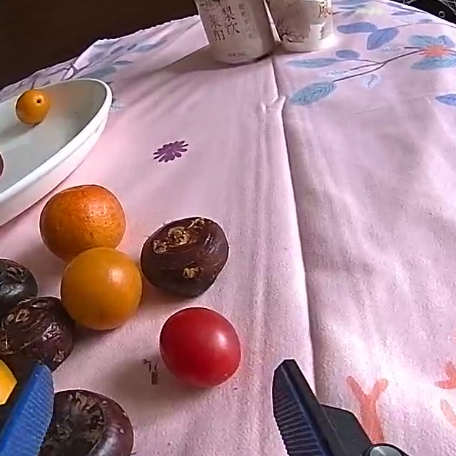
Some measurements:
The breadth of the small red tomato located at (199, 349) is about 1.2in.
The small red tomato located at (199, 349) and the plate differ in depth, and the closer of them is the small red tomato.
